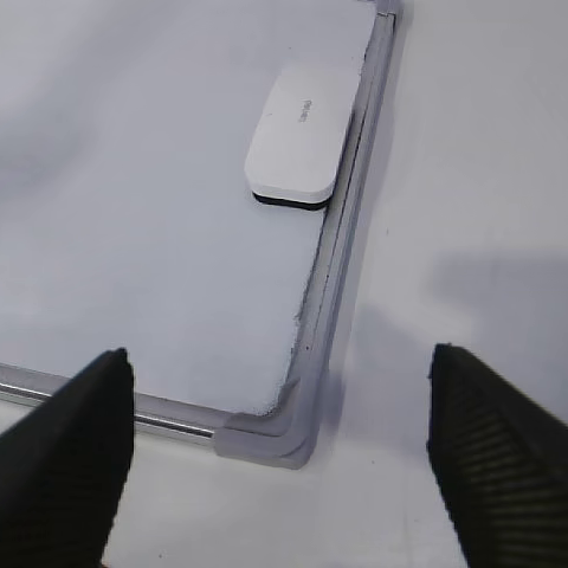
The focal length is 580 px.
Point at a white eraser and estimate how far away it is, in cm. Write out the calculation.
Pixel: (301, 130)
Opposite edges: (258, 123), (343, 143)
Span in pixels = √((343 - 258)² + (143 - 123)²) = 87 px
True span ≈ 6.2 cm
Distance from the camera = focal length × true span / span in pixels = 580 × 6.2 / 87 = 41.3 cm
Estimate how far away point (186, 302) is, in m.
0.358
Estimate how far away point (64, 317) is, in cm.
35.5
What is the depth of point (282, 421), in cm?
30.5
